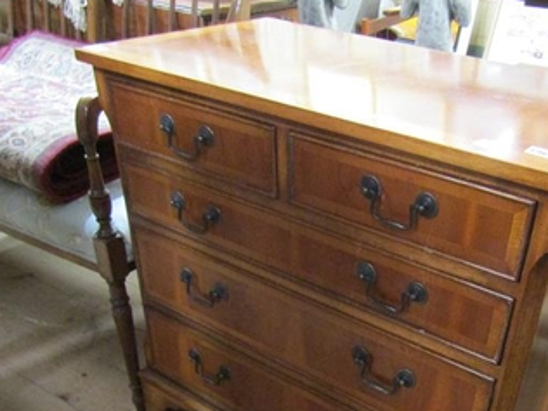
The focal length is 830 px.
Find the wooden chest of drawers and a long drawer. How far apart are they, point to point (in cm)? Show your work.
Wooden chest of drawers: pixel (370, 254), depth: about 120.1 cm
Long drawer: pixel (326, 262), depth: about 126.0 cm
Gap across the image: about 6.7 cm
Depth gap = 126.0 - 120.1 = 5.9 cm
Distance = sqrt(gap across the image^2 + depth gap^2) = sqrt(6.7^2 + 5.9^2) = 8.9 cm
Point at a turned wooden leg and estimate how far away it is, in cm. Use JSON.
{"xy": [110, 247], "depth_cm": 155.1}
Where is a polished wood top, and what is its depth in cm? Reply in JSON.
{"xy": [401, 97], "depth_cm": 120.2}
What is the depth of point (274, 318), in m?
1.391
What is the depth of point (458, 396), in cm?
123.2
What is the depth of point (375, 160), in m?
1.117
